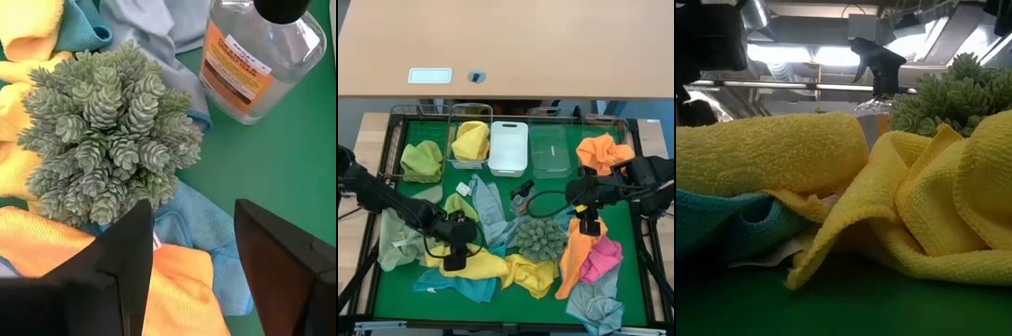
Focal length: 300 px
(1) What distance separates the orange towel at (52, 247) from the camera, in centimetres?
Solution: 22.8 centimeters
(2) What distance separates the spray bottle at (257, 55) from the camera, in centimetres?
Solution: 20.3 centimeters
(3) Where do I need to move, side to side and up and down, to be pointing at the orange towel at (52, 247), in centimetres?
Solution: Left 9.4 centimeters and down 8.1 centimeters
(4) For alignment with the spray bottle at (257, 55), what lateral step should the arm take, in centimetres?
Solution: Right 5.2 centimeters
